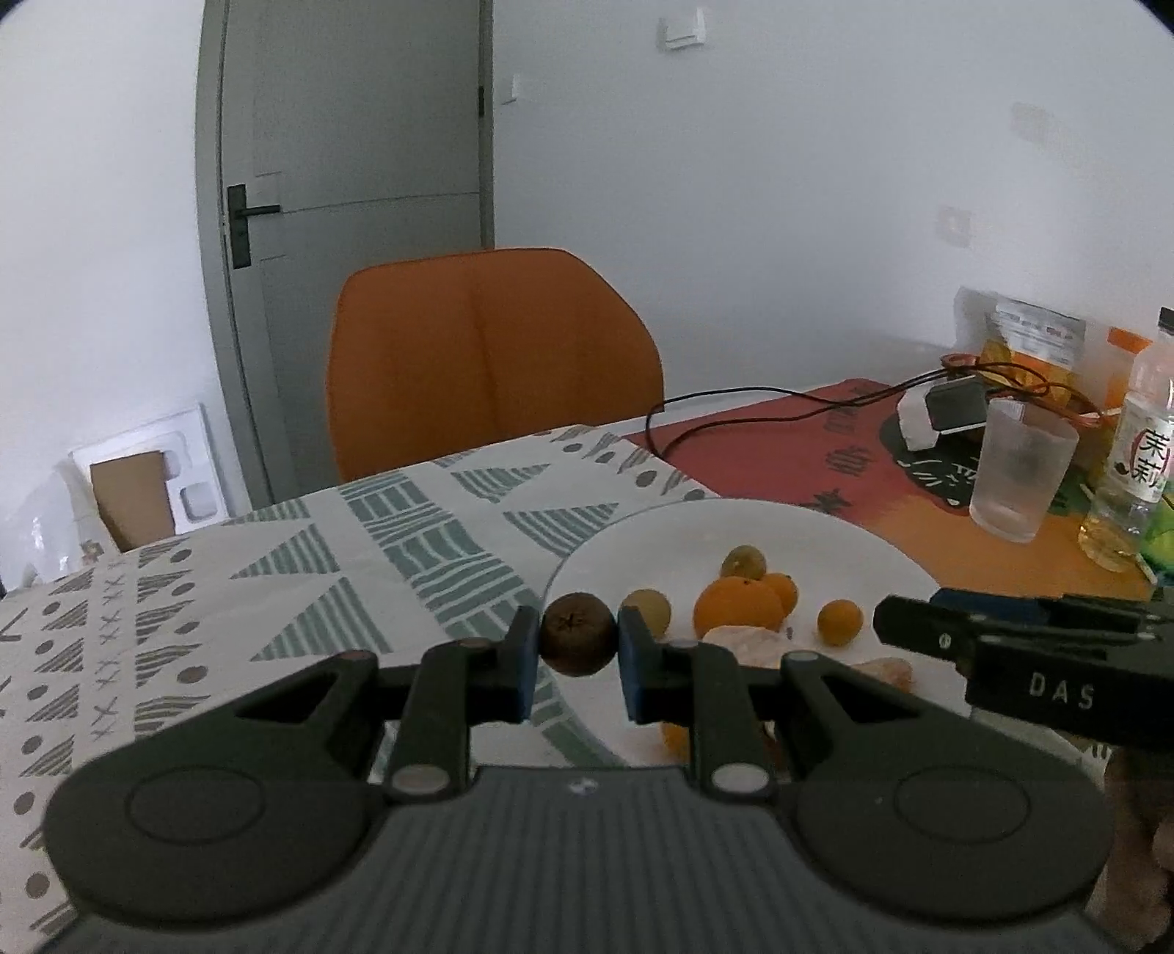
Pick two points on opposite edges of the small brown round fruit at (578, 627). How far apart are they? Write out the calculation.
Real size ≈ 2.2 cm
Opposite edges: (578, 593), (578, 676)
Size in pixels = 676 - 593 = 83 px
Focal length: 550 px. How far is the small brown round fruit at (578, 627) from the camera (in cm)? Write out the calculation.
Distance = focal length · real size / size in pixels = 550 · 2.2 / 83 = 14.6 cm
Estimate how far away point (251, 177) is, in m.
1.08
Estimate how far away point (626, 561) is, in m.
0.29
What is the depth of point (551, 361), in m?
0.76
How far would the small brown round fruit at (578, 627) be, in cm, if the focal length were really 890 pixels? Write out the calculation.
Distance = focal length · real size / size in pixels = 890 · 2.2 / 83 = 23.6 cm
